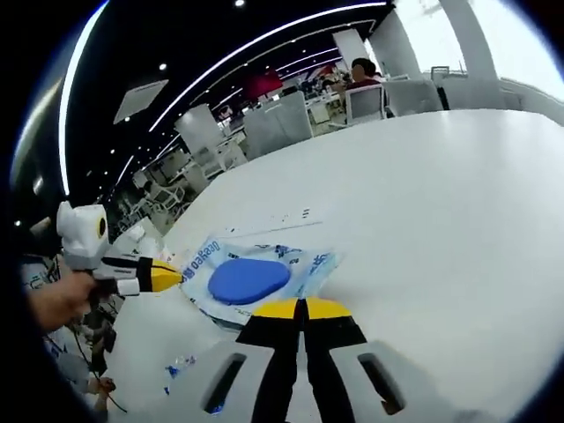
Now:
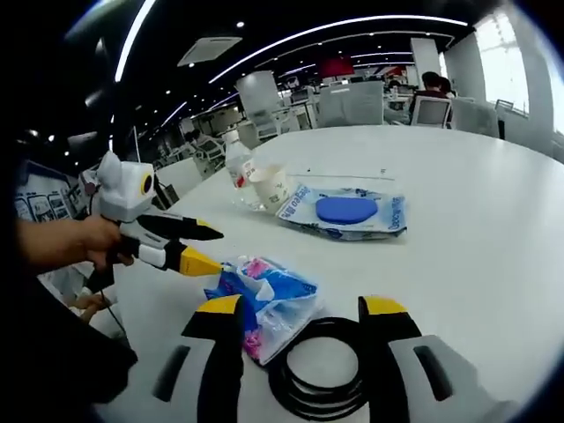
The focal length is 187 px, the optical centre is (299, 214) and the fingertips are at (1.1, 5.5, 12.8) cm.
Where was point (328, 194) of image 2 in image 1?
[239, 254]
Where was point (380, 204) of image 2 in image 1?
[295, 271]
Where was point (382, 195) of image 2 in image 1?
[302, 253]
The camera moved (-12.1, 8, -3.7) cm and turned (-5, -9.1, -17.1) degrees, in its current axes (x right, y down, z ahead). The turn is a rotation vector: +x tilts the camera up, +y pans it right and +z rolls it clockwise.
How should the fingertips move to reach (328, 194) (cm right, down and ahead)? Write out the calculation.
Same point in image 1: (239, 254)
Lens distortion: small
Without the rotation = (239, 254) rotated by (5, 9.1, 17.1) degrees = (264, 222)
Shift in x = 264 - 328 = -64 px
Pixels from centre = 264 - 299 = -35 px
Depth = (focal length * move right - pixels from centre * move ahead) / shift = (187 * (-12.1) - (-35) * (-3.7)) / (-64) = (-2262.7 - 129.5) / (-64) = -2392.2 / (-64) = 37.4 cm
Right of the camera ≈ 5.9 cm
Down from the camera ≈ -4.1 cm
Offset = (right, down, depth) - fingertips = (5.9, -4.1, 37.4) - (1.1, 5.5, 12.8) = (4.8, -9.6, 24.6) cm
If I closed now, would that point be between the fingertips? no
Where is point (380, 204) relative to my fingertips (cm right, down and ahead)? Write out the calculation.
Same point in image 1: (295, 271)
Lens distortion: too large to triangulate
Depth by eye ≈ 30.2 cm
Right of the camera ≈ 14.1 cm
Down from the camera ≈ -1.7 cm
Offset = (right, down, depth) - fingertips = (14.1, -1.7, 30.2) - (1.1, 5.5, 12.8) = (13.0, -7.2, 17.4) cm
If I closed now, would that point be between the fingertips? no
